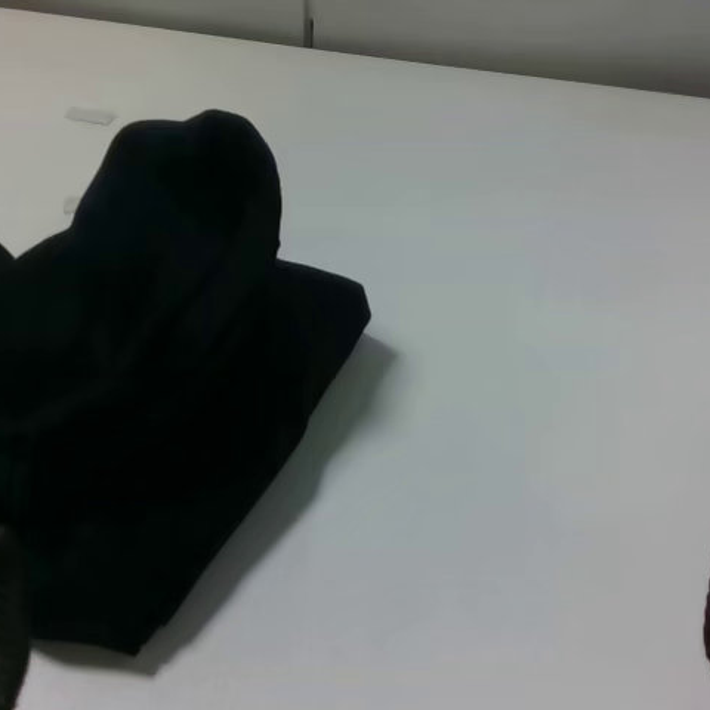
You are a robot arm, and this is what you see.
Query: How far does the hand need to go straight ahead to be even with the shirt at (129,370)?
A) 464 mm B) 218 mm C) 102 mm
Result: B
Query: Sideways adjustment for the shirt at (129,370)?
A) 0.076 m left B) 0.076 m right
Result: A
